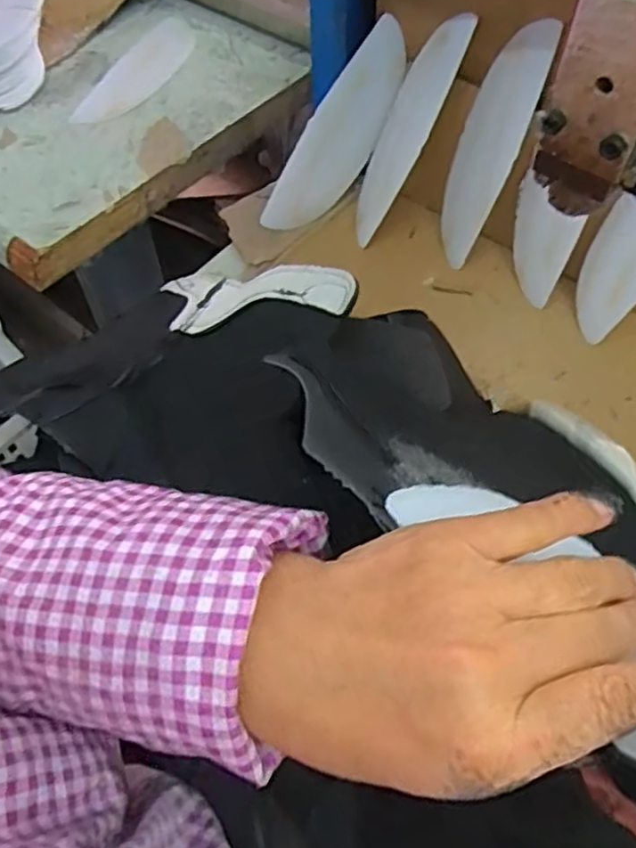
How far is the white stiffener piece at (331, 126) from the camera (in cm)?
66.9
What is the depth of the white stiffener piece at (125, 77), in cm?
77.8
